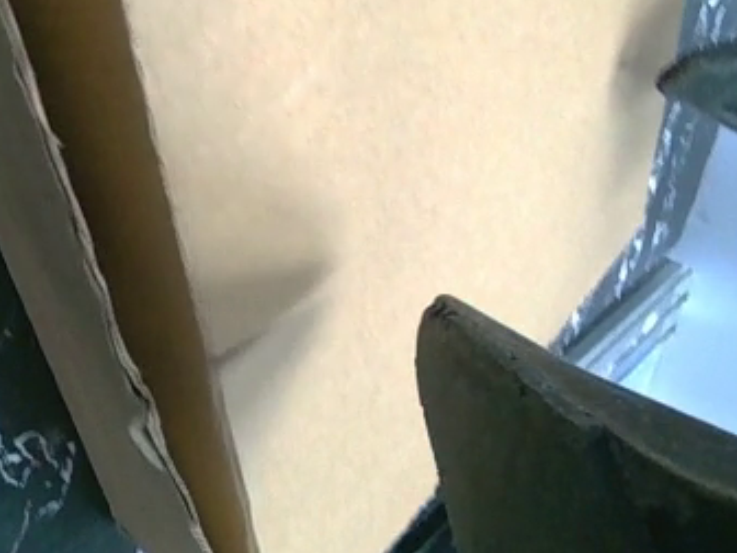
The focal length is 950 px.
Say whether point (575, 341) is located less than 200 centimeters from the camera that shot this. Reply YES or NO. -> YES.
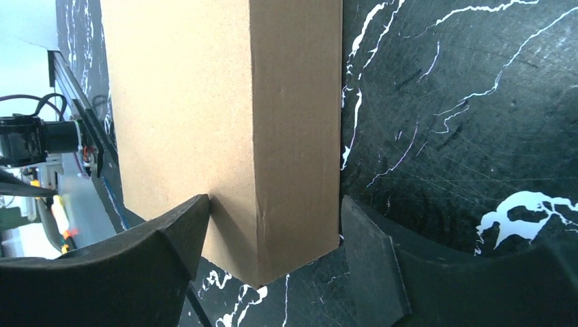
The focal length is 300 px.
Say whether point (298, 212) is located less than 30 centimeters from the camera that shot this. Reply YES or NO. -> YES.
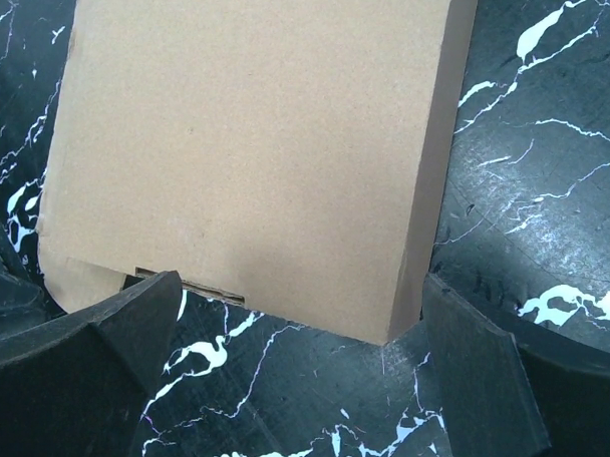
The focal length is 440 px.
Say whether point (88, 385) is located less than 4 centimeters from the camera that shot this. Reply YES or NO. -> NO.
